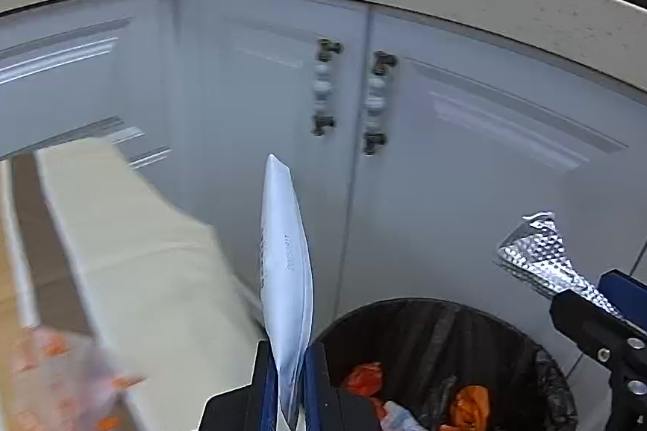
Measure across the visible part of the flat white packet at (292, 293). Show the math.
Real span: about 1.6 cm
Edges: (260, 293), (313, 293)
Span in the image = 313 - 260 = 53 px
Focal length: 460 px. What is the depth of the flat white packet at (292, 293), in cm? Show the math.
Depth = focal length * real span / span in the image = 460 * 1.6 / 53 = 13.9 cm
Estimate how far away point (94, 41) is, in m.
0.624
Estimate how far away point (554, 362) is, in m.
0.412
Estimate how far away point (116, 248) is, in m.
0.274
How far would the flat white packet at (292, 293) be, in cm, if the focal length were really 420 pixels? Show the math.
Depth = focal length * real span / span in the image = 420 * 1.6 / 53 = 12.7 cm
